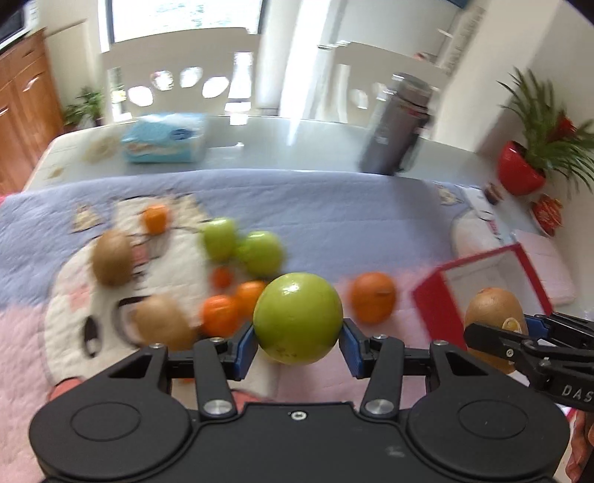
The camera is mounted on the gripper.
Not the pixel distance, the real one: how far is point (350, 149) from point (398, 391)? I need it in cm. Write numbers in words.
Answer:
Fifty-one centimetres.
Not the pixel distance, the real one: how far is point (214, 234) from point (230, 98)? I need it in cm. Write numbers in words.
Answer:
Forty-three centimetres.
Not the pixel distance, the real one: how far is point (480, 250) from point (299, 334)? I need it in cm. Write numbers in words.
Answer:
Forty-two centimetres.
